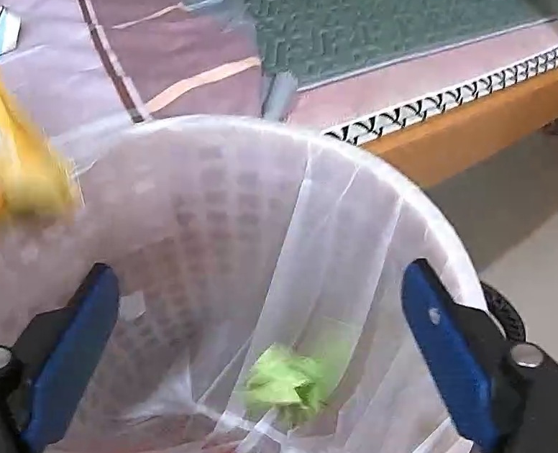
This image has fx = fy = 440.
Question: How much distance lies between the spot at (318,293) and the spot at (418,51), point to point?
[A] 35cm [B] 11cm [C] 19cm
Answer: [A]

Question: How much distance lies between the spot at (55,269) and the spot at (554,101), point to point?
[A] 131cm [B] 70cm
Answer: [B]

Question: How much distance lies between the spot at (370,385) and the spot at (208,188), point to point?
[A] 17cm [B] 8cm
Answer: [A]

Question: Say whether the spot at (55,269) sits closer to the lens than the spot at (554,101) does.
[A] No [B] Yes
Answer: [B]

